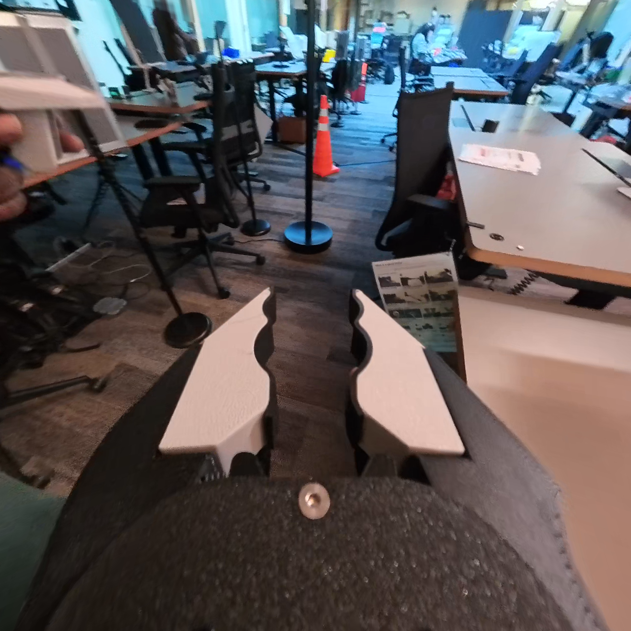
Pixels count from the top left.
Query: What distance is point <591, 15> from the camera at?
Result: I'd estimate 4.23 metres.
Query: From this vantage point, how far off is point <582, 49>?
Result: Maybe 3.83 metres.
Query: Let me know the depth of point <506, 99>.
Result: It's 3.20 metres away.
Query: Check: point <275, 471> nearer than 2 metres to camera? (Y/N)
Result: Y.
